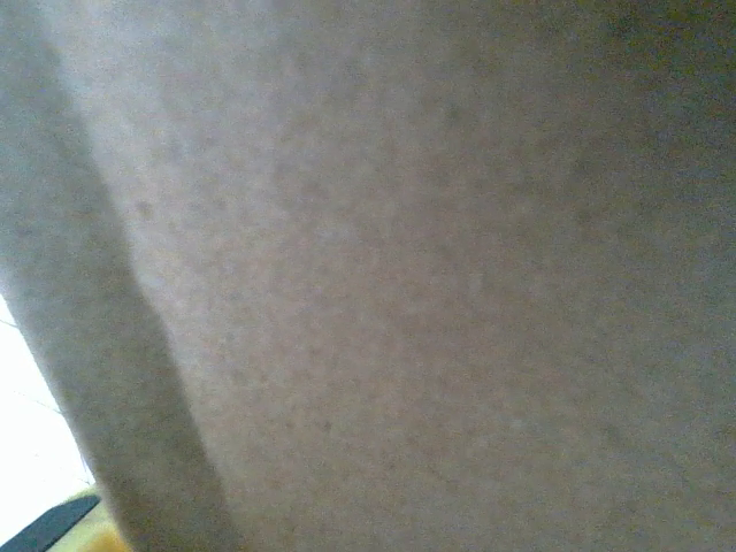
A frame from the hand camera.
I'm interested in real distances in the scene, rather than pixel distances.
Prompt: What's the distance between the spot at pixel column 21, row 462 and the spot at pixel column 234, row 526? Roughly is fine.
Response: approximately 29 inches

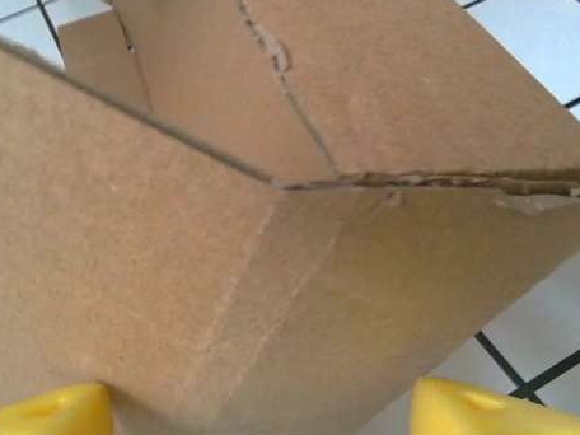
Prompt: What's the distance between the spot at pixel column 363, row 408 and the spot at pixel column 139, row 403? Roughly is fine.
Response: approximately 2 inches

